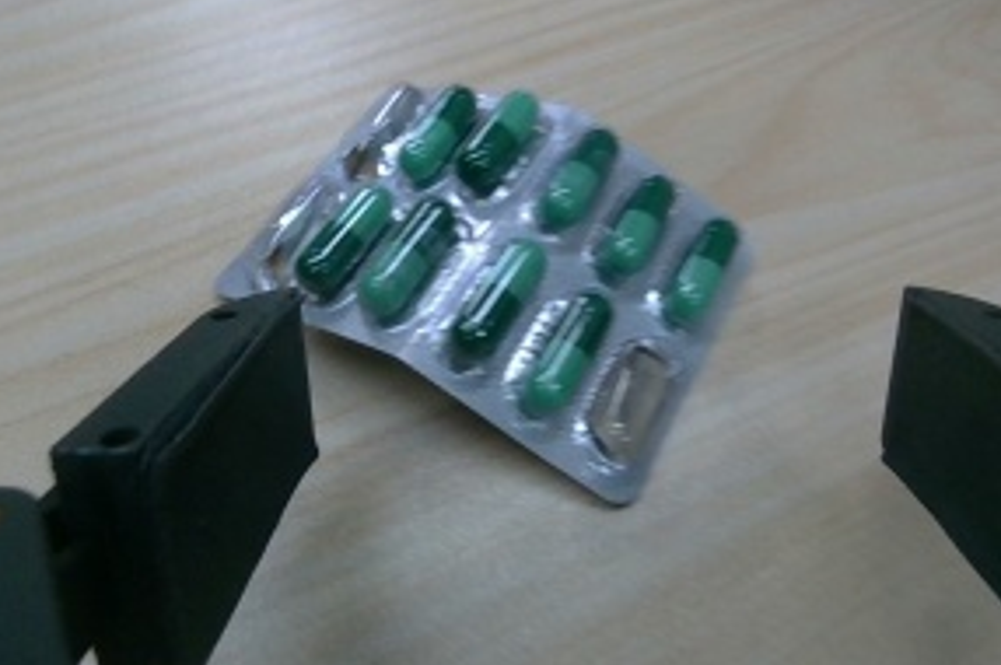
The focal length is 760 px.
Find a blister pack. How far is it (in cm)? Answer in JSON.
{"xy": [491, 246], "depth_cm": 12.0}
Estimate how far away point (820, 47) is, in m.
0.172
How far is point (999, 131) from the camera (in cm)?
15.9
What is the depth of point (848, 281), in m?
0.138
